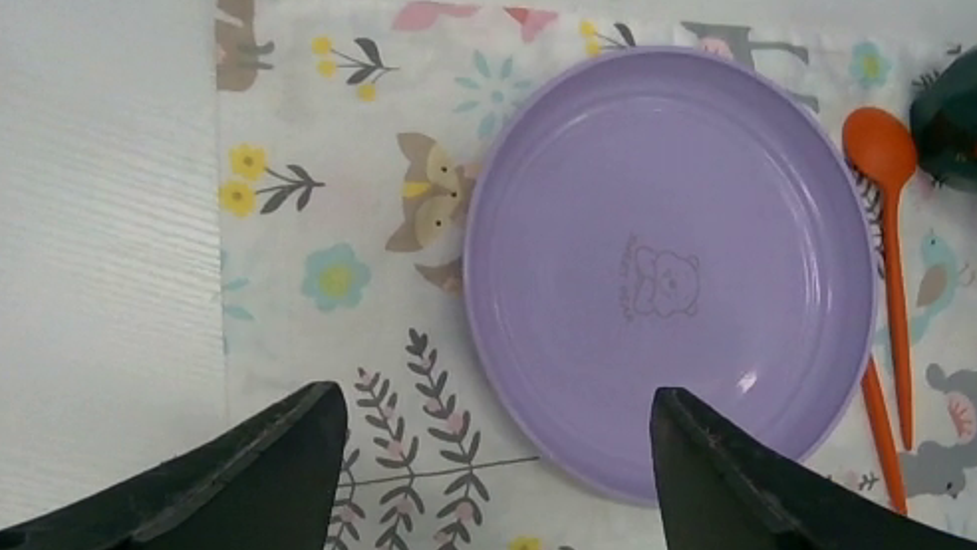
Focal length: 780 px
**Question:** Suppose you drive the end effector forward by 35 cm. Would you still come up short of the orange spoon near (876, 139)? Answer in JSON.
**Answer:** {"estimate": false}

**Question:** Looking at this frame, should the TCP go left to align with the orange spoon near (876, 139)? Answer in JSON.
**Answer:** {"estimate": false}

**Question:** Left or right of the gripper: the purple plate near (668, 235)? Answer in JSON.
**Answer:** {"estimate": "right"}

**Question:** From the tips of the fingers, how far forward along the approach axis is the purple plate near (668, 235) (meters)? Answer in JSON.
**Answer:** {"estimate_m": 0.169}

